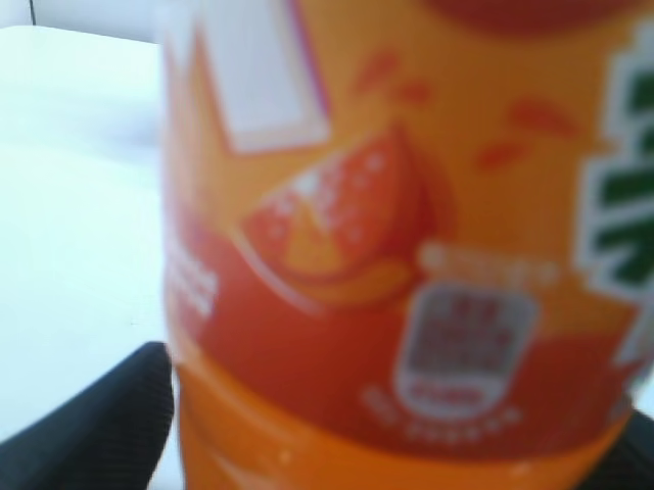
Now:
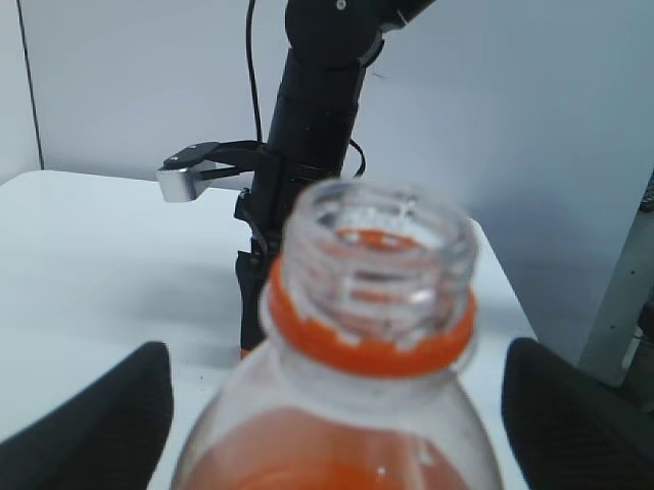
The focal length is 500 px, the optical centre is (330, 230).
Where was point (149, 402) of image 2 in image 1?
on the gripper
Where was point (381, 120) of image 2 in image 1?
out of view
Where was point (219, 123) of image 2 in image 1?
out of view
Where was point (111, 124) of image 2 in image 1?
out of view
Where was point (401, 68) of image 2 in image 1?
out of view
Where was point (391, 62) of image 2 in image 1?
out of view
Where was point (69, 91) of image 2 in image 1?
out of view
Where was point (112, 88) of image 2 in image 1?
out of view
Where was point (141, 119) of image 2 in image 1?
out of view
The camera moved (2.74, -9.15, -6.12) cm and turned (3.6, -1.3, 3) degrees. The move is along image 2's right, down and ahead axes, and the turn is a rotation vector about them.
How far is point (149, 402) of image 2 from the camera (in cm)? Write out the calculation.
In image 1: it moves with the camera, so can't triangulate
Depth: about 9.3 cm
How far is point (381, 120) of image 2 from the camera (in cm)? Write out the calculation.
In image 1: out of view, so can't triangulate
Depth: about 63.9 cm
